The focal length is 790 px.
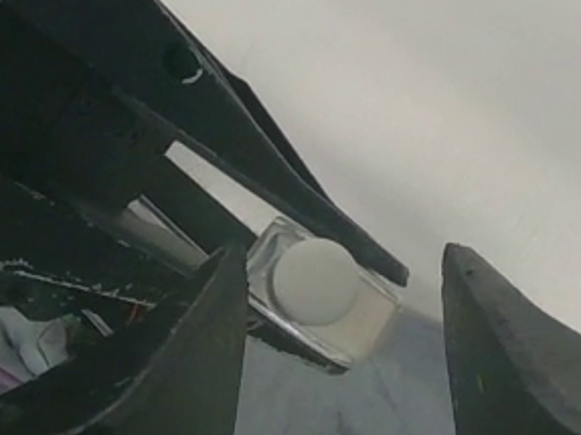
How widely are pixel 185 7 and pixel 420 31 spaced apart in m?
0.20

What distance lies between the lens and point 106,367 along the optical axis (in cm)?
9.2

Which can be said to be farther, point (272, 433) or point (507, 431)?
point (272, 433)

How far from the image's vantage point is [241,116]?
179 mm

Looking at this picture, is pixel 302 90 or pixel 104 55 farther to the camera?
pixel 302 90

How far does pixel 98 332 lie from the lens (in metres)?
0.57

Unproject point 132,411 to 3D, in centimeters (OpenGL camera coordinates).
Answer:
(-1.5, -1.8, -7.8)

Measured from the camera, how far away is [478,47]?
51.3 cm

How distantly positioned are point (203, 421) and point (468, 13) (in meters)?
0.47

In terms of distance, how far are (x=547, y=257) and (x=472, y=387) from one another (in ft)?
1.25

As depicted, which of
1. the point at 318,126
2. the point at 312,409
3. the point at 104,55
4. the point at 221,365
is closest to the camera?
the point at 221,365

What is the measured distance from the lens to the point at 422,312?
1.625 ft

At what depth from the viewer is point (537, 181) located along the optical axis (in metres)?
0.48

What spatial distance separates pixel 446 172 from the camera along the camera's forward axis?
0.51 meters

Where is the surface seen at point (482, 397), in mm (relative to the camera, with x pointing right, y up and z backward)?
(25, -23, -101)

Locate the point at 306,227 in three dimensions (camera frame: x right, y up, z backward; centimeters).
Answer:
(0.4, -0.2, -19.3)

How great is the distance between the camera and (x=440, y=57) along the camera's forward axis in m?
0.52

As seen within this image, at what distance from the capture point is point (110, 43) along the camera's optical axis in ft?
0.53

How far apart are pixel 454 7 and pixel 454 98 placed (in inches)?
2.60

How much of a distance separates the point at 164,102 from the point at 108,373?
0.299 feet

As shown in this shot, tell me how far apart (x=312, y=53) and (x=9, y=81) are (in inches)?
16.51

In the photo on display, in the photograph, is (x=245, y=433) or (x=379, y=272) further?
(x=245, y=433)

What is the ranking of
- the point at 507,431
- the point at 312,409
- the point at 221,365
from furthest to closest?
the point at 312,409 > the point at 221,365 > the point at 507,431
